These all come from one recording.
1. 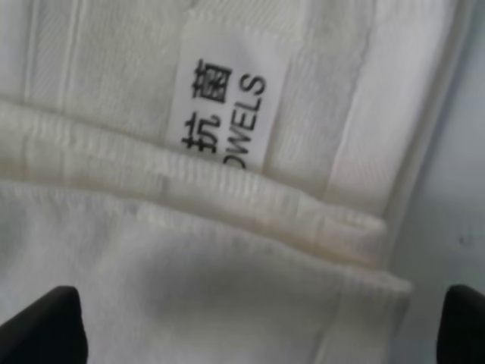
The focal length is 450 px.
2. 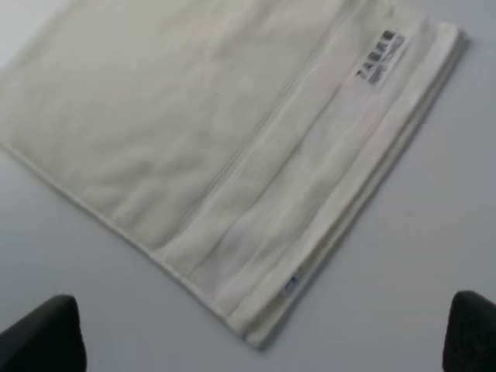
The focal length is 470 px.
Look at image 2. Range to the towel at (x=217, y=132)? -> About 42.9 centimetres.
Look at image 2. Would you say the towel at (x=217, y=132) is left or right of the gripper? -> Left.
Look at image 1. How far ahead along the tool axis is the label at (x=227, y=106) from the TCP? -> About 2.8 centimetres.
